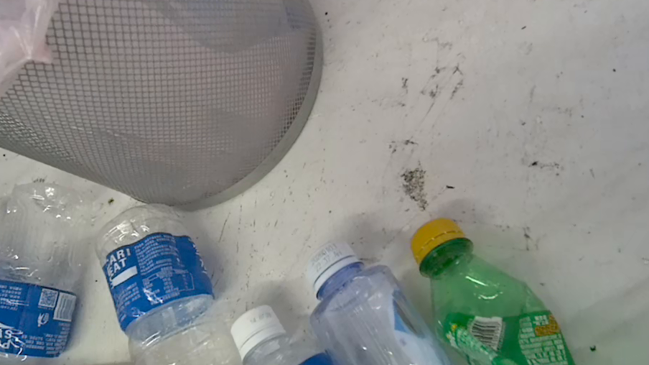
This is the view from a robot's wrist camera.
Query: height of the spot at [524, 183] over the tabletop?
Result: 0.000 m.
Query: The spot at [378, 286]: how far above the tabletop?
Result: 0.045 m.
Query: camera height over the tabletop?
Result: 0.309 m.
